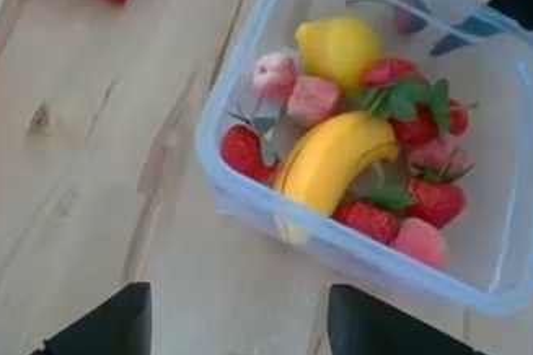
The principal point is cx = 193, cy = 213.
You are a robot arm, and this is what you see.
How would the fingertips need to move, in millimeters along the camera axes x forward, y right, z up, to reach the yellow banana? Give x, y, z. (164, 61, 47)
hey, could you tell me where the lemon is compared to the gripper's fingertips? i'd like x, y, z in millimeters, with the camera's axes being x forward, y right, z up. (187, 74, 116)
